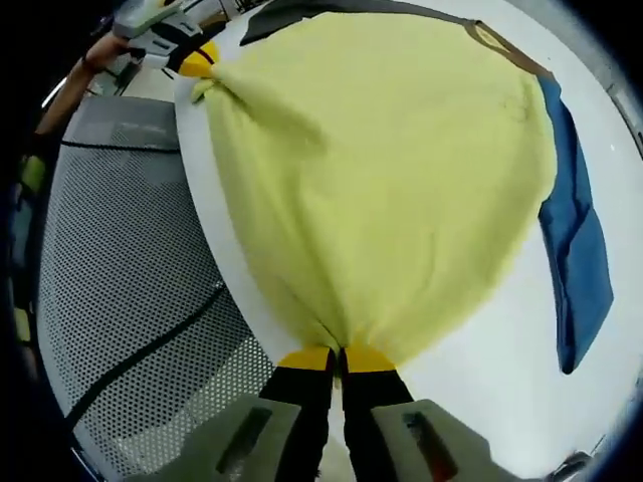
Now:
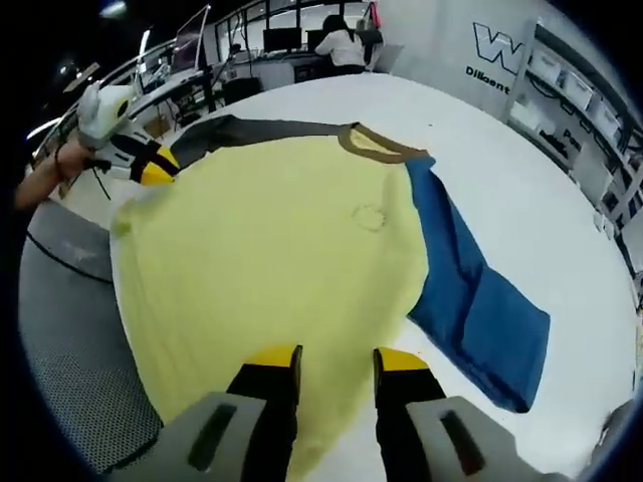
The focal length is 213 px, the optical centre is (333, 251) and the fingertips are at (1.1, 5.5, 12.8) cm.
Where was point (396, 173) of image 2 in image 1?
[531, 80]
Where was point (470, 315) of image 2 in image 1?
[574, 242]
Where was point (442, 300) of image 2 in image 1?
[559, 210]
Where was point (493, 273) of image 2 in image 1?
[595, 218]
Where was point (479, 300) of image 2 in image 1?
[582, 235]
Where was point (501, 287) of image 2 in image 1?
[597, 238]
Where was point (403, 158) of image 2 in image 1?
[534, 70]
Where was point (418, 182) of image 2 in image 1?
[550, 99]
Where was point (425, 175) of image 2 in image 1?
[556, 96]
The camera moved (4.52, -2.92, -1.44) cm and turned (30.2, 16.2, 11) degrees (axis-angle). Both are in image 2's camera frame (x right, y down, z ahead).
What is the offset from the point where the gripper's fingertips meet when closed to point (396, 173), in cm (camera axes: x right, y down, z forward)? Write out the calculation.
Match in image 1: (531, 80)
Lens distortion: too large to triangulate
Depth by eye ≈ 23.4 cm
Right of the camera ≈ 7.4 cm
Down from the camera ≈ -9.3 cm
Offset = (right, down, depth) - fingertips = (7.4, -9.3, 23.4) - (1.1, 5.5, 12.8) = (6.3, -14.8, 10.6) cm
Would closing now pinch that exact spot? no
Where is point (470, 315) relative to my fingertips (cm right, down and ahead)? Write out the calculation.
Match in image 1: (574, 242)
Lens distortion: too large to triangulate
Depth by eye ≈ 14.2 cm
Right of the camera ≈ 11.2 cm
Down from the camera ≈ 5.3 cm
Offset = (right, down, depth) - fingertips = (11.2, 5.3, 14.2) - (1.1, 5.5, 12.8) = (10.1, -0.2, 1.4) cm
Would closing now pinch that exact spot? no
